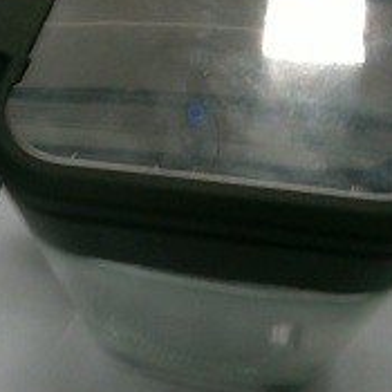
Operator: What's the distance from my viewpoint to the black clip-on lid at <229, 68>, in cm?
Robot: About 7.6 cm
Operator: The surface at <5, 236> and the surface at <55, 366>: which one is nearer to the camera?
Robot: The surface at <55, 366>
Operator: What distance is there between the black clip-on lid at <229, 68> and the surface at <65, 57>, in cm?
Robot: About 2.7 cm
